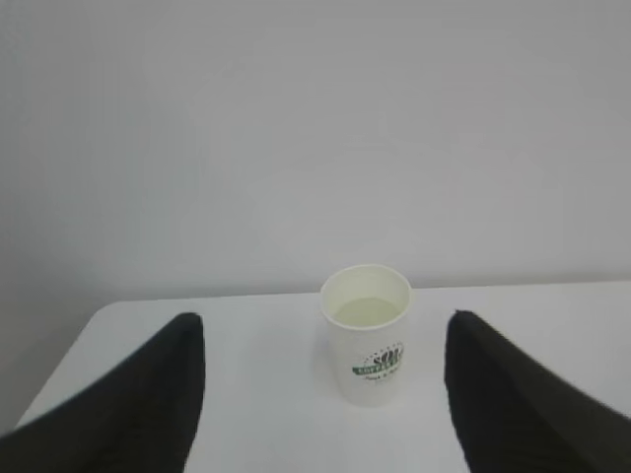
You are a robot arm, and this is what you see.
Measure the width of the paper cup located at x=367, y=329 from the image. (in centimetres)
6.2 centimetres
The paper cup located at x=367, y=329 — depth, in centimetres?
37.4 centimetres
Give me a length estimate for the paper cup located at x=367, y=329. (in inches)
5.0 inches
